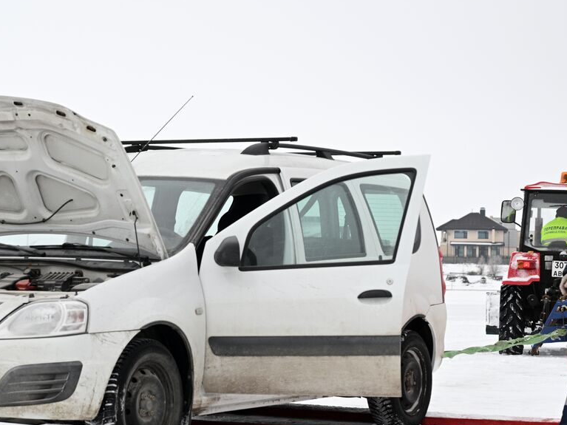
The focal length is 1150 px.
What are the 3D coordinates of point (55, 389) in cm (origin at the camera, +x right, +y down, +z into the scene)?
(-113, 88, 569)

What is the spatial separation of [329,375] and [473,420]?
1500 millimetres

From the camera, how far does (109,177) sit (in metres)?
6.19

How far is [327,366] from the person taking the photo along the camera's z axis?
6.58 m

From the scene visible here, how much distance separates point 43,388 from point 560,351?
12.4 meters

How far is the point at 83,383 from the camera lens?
5.69 metres

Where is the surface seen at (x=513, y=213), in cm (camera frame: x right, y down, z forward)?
(296, 2, 1498)

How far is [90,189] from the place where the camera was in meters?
6.33

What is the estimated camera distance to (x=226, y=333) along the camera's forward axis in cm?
654

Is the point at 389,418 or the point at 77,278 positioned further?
the point at 389,418

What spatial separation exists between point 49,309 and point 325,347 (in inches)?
66.2

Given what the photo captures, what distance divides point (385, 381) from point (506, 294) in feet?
31.9

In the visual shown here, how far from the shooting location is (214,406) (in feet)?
21.7

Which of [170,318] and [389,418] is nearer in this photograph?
[170,318]

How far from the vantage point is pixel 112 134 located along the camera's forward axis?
6032mm

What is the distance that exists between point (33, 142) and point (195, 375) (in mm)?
1563

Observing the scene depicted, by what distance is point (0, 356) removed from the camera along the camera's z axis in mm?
5666

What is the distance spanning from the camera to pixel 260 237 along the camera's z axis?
671 centimetres

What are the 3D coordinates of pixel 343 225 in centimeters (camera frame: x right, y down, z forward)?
(37, 8, 708)

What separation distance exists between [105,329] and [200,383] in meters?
0.92

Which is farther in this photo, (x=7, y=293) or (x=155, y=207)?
(x=155, y=207)
